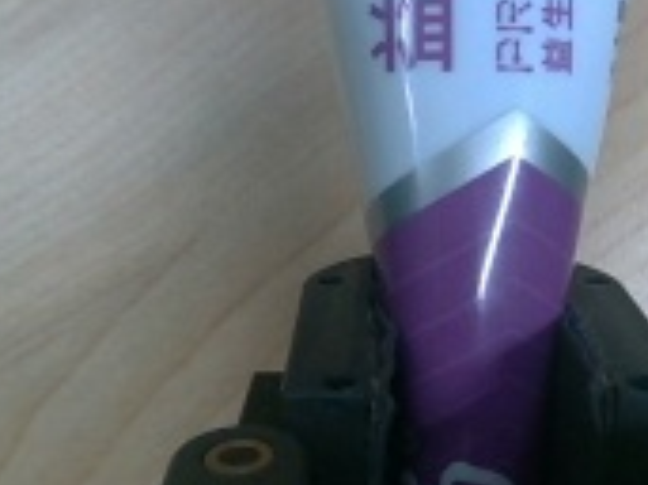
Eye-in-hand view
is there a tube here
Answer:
Yes.
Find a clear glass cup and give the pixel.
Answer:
Can't see any clear glass cup.
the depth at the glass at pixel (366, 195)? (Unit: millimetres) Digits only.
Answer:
Not in the image.
